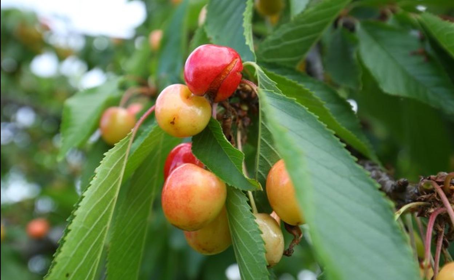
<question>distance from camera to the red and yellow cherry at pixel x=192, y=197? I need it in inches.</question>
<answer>~9.1 inches</answer>
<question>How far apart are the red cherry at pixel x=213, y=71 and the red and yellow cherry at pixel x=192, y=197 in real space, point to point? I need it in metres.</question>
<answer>~0.045 metres</answer>
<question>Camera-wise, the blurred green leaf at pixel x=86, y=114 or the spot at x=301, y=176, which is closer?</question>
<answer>the spot at x=301, y=176</answer>
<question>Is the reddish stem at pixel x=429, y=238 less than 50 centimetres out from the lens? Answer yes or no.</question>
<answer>yes</answer>
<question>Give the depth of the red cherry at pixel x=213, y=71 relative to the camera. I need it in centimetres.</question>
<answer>~23.4 centimetres</answer>
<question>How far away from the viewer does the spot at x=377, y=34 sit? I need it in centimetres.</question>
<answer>~34.1 centimetres</answer>
